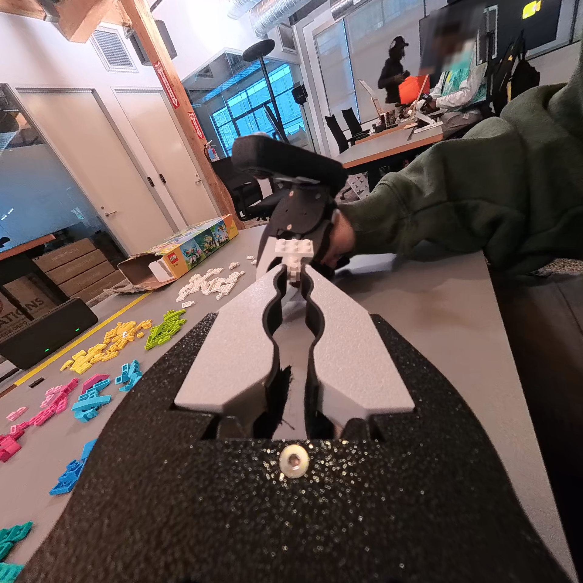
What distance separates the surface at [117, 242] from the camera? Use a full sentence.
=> The surface at [117, 242] has a depth from the camera of 3621 millimetres.
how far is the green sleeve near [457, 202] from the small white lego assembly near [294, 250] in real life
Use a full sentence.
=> The direct distance between the small white lego assembly near [294, 250] and the green sleeve near [457, 202] works out to 209 millimetres.
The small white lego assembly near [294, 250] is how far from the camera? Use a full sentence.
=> The small white lego assembly near [294, 250] appears at a camera distance of 153 millimetres.
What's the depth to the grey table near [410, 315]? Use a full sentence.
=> In this image, the depth of the grey table near [410, 315] is roughly 223 millimetres.
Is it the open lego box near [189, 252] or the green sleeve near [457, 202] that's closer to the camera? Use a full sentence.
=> Out of the open lego box near [189, 252] and the green sleeve near [457, 202], closest to the camera is the green sleeve.
